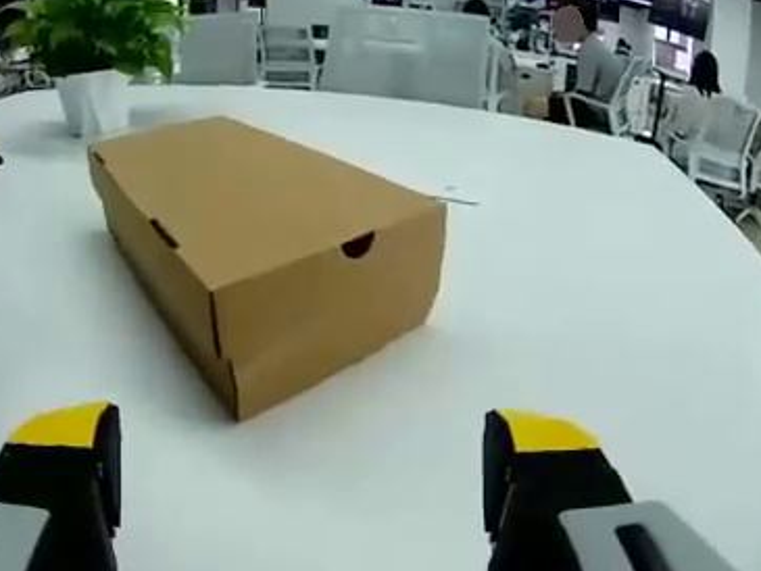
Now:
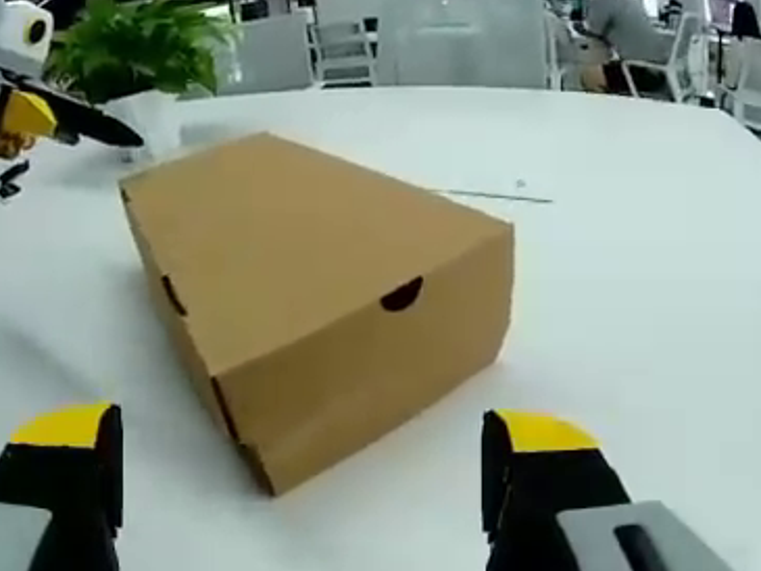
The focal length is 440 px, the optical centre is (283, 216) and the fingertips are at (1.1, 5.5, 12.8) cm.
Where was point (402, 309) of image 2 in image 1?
[357, 258]
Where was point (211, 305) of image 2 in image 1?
[200, 241]
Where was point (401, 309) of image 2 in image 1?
[356, 257]
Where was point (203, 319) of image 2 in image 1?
[194, 251]
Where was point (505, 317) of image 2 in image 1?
[435, 284]
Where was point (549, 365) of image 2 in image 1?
[476, 333]
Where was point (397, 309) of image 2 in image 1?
[353, 256]
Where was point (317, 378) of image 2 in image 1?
[285, 309]
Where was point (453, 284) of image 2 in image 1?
[395, 246]
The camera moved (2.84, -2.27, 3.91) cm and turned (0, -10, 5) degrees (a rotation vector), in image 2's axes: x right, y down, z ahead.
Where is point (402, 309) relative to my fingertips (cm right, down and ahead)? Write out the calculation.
Match in image 1: (357, 258)
Lens distortion: too large to triangulate
Depth ≈ 17.4 cm
Right of the camera ≈ 4.9 cm
Down from the camera ≈ 3.8 cm
Offset = (right, down, depth) - fingertips = (4.9, 3.8, 17.4) - (1.1, 5.5, 12.8) = (3.8, -1.7, 4.6) cm
Between the fingers? no
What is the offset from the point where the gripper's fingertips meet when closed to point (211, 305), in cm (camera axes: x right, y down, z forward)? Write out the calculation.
Match in image 1: (200, 241)
Lens distortion: small
Corrected for the turn = (200, 241) rotated by (0, 10, -5) degrees = (280, 244)
Disparity in x = 280 - 211 = 69 px
Pixels from centre = 280 - 283 = -3 px
Depth = (focal length * move right - pixels from centre * move ahead) / disparity = (440 * 2.84 - (-3) * 3.91) / 69 = (1249.6 - (-11.73)) / 69 = 1261.33 / 69 = 18.3 cm
Right of the camera = (x - centre x) * depth / focal length = (211 - 283) * 18.3 / 440 = -3.0 cm
Down from the camera = (y - centre y) * depth / focal length = (305 - 216) * 18.3 / 440 = 3.7 cm
Offset = (right, down, depth) - fingertips = (-3.0, 3.7, 18.3) - (1.1, 5.5, 12.8) = (-4.1, -1.8, 5.5) cm
Between the fingers? no
